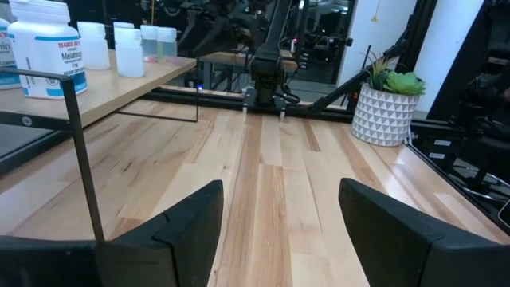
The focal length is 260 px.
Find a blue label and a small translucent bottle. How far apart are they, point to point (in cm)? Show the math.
Blue label: at (9, 79), depth ≈ 24.6 cm
Small translucent bottle: at (167, 33), depth ≈ 45.6 cm
Difference in the image plane ≈ 15.8 cm
Depth difference = 45.6 − 24.6 = 21.0 cm
Straight-line distance = √(difference in the image plane² + depth difference²) = √(15.8² + 21.0²) = 26.3 cm
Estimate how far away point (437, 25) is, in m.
3.154
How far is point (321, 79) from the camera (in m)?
3.708
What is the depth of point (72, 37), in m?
0.240
